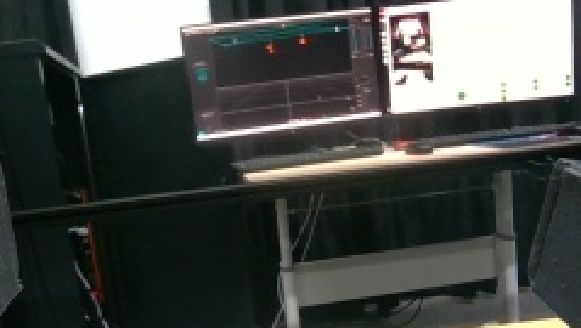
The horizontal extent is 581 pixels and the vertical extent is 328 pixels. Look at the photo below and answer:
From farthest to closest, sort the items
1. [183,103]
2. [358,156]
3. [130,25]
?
1. [130,25]
2. [183,103]
3. [358,156]

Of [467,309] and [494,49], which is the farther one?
[467,309]

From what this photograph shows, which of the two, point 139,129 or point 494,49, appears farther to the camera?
point 139,129

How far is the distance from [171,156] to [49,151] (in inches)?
25.33

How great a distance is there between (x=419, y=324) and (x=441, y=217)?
0.475 meters

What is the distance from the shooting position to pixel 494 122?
2.217 meters

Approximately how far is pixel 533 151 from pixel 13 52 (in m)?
1.335

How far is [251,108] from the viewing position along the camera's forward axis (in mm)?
1765

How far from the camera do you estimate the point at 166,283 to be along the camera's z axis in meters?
2.087

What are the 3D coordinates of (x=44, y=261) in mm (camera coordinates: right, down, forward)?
(-694, 274, 1410)

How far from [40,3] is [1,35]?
21.2cm

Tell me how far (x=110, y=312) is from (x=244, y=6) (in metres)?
1.410

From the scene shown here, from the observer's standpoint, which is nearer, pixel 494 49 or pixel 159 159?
pixel 494 49

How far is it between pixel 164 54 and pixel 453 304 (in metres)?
1.680

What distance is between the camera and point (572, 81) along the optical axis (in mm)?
1865

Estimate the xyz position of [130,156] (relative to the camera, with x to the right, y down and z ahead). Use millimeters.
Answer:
(-649, -29, 2077)

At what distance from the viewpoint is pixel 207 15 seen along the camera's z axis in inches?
91.12

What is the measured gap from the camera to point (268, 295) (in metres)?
2.147

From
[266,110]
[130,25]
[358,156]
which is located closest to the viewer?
[358,156]

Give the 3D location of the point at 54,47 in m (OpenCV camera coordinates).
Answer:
(-1.009, -0.499, 2.191)

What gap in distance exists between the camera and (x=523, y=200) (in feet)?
8.473

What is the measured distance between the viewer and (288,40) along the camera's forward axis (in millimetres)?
1776

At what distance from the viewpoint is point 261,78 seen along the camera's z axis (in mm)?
1765
